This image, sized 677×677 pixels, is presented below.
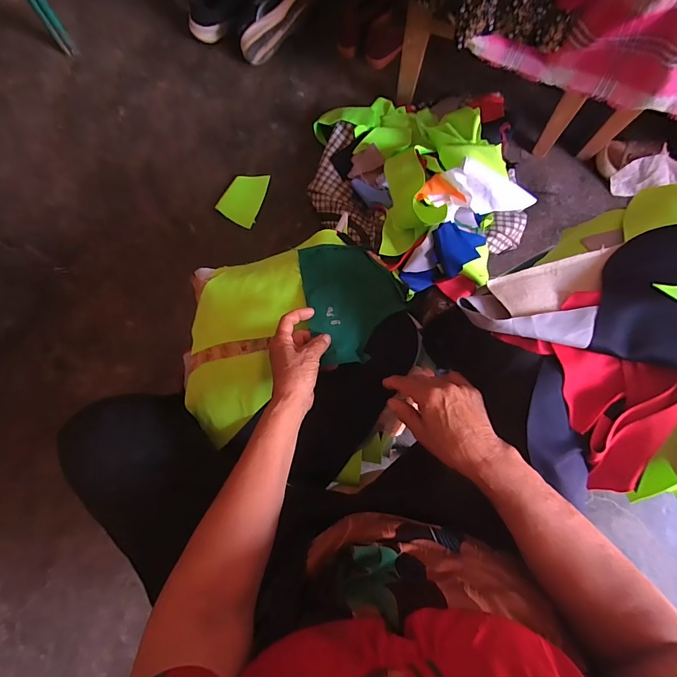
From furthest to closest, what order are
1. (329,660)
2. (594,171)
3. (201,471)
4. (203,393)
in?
(594,171) > (203,393) > (201,471) > (329,660)

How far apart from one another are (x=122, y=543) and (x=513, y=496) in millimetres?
397

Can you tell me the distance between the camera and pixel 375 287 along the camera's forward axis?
0.566m

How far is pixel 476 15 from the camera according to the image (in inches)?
25.10

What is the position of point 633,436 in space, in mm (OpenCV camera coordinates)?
(301, 100, 393)

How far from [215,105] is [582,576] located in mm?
1173

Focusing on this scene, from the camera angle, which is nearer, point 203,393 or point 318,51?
point 203,393

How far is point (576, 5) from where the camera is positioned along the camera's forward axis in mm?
598

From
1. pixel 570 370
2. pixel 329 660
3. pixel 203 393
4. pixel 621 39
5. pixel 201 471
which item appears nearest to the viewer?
pixel 329 660

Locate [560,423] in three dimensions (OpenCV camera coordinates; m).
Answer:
(0.228, 0.087, 0.394)

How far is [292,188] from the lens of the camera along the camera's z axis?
3.139 ft

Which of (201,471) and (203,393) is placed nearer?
(201,471)

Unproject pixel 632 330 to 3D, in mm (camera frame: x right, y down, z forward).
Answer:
(290, -8, 379)

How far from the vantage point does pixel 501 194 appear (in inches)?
33.26

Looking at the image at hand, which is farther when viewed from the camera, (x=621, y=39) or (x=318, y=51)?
(x=318, y=51)

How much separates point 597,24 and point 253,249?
0.758m

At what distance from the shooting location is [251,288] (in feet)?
1.862

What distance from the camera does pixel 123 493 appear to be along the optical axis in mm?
417

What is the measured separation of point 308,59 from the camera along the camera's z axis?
1.015 m

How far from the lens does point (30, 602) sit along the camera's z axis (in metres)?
0.805

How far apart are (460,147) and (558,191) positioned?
31.9 cm

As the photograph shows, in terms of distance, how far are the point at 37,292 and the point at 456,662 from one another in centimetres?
106.6

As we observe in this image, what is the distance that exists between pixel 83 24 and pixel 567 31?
1.163 m
